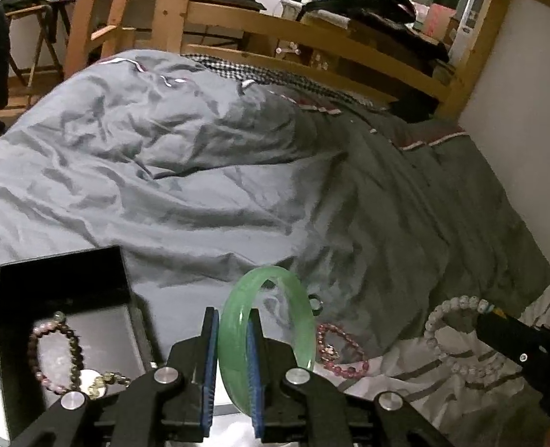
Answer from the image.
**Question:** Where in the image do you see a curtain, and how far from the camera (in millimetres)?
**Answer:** no curtain in view

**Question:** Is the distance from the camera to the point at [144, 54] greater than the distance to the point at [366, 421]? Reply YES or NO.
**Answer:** YES

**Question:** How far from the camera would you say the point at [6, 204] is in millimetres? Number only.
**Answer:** 253

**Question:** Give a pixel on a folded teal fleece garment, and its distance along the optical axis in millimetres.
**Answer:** folded teal fleece garment not visible

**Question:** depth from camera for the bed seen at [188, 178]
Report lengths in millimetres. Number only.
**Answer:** 388

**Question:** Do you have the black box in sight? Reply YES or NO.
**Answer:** YES

